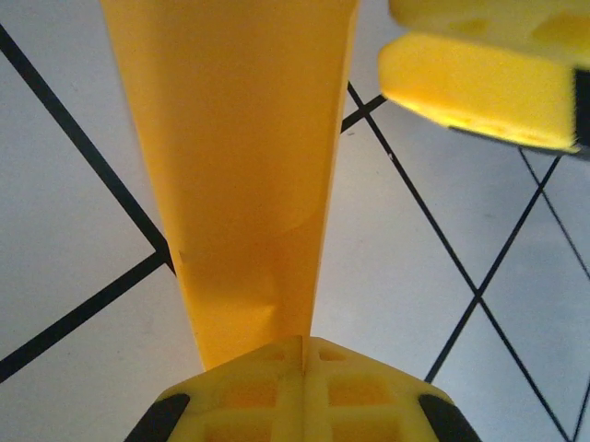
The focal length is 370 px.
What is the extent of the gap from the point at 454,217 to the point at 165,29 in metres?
0.143

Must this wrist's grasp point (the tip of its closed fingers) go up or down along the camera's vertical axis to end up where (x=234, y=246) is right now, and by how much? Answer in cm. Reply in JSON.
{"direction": "up", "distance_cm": 2.7}

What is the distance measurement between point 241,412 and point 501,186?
0.194 metres

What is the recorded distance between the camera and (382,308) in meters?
0.139

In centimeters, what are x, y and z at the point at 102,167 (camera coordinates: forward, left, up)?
(9.8, 5.1, 1.5)

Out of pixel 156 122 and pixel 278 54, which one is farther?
pixel 278 54

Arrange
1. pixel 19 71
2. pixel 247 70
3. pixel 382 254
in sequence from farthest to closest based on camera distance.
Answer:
pixel 382 254 > pixel 247 70 > pixel 19 71

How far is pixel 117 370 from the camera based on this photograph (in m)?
0.091

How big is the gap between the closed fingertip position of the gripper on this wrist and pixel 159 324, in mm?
38

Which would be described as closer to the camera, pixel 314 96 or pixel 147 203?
pixel 147 203

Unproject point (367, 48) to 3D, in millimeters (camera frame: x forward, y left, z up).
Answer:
(163, -33, 79)

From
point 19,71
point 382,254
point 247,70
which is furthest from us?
point 382,254

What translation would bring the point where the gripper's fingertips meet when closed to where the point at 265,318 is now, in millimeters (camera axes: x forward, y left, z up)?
(19, 10, 5)

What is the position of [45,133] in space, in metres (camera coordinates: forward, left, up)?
(0.092, 0.063, 0.023)

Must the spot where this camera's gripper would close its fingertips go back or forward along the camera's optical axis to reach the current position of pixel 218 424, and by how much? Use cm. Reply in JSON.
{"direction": "back", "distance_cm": 3.6}

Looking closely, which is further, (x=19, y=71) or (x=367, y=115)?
(x=367, y=115)

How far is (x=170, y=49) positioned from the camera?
10.9cm

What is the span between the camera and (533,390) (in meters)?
0.179

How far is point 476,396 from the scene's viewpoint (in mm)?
157

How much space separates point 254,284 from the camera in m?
0.113

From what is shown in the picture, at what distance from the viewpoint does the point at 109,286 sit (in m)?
0.093

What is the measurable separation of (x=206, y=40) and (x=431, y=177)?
0.113 meters

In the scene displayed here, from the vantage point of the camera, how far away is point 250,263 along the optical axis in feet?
0.371

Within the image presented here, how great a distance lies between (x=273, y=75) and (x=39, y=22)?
6.7 centimetres

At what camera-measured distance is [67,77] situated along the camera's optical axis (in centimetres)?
9.7

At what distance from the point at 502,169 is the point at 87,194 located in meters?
0.205

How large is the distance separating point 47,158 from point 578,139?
14.9cm
